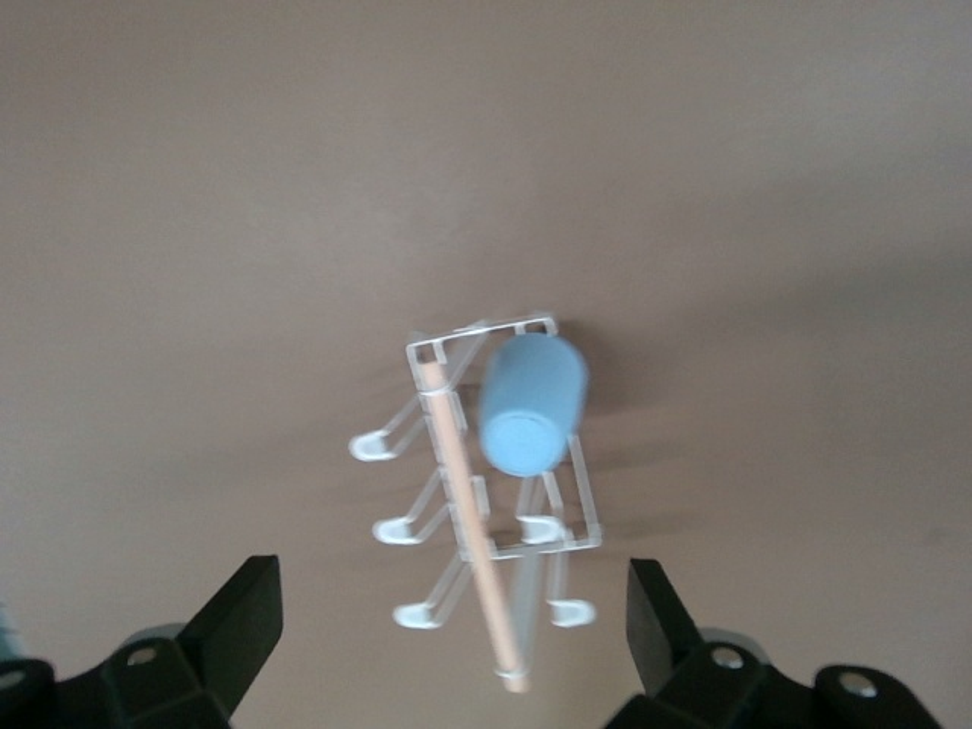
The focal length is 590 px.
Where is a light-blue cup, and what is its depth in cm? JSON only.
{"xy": [535, 386], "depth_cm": 40.0}
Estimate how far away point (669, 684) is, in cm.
9.9
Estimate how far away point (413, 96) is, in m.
0.49
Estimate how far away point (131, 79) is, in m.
0.52
